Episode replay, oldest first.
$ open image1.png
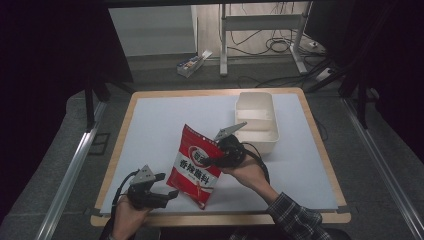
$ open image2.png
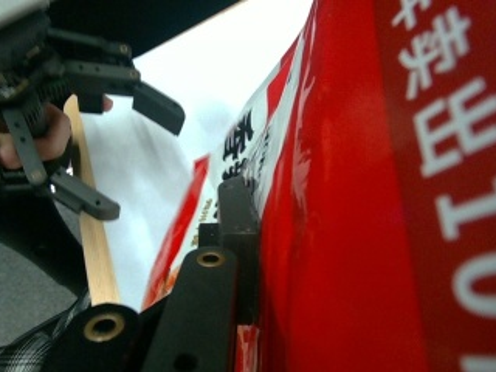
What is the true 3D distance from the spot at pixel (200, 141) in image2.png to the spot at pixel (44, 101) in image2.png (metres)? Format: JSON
{"result_m": 0.124}
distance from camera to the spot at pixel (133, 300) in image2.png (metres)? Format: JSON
{"result_m": 0.227}
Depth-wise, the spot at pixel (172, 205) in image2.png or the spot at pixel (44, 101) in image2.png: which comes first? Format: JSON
{"result": "spot at pixel (44, 101) in image2.png"}
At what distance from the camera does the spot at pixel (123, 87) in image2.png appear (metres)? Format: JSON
{"result_m": 0.224}
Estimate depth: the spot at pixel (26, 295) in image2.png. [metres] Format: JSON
{"result_m": 1.033}
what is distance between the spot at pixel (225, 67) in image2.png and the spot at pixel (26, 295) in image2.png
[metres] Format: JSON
{"result_m": 1.101}
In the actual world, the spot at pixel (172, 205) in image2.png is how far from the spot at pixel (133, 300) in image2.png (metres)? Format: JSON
{"result_m": 0.075}
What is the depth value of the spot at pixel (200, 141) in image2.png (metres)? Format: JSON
{"result_m": 0.288}
